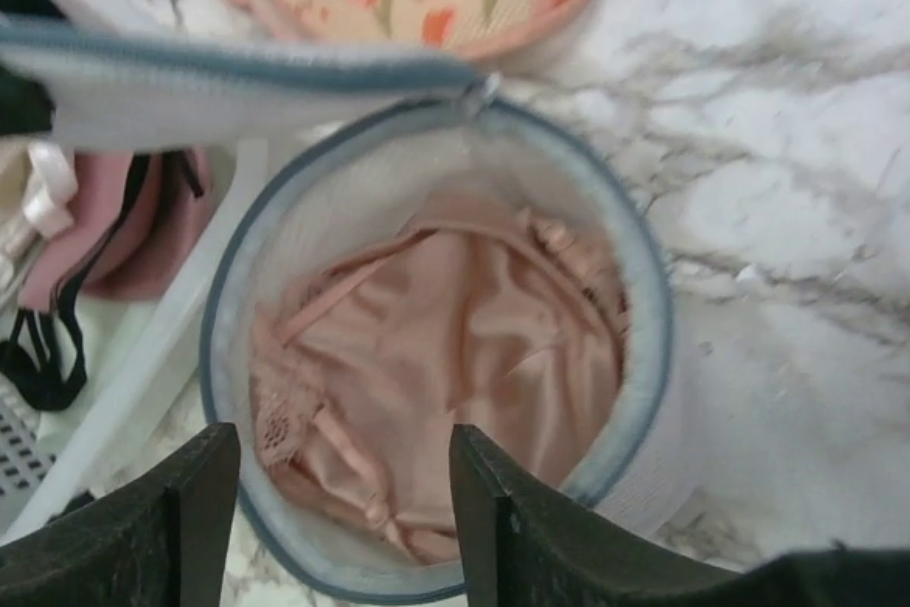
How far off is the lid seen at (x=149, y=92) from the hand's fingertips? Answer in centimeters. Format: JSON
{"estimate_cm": 8.1}
